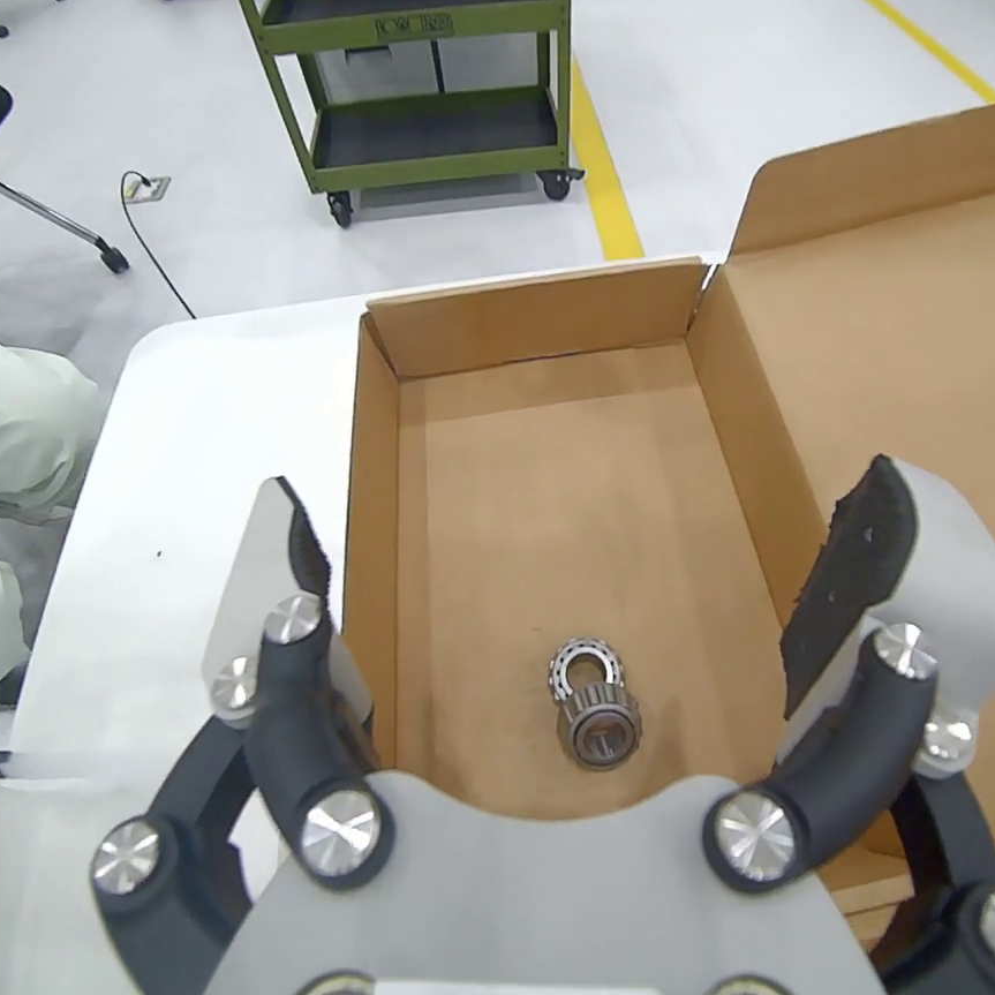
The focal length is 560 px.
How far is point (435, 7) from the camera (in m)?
1.077
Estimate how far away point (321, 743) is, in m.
0.070
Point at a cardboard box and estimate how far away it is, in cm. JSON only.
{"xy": [624, 454], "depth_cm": 33.3}
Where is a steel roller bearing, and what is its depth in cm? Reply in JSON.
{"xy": [598, 721], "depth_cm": 24.0}
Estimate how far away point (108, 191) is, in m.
1.494
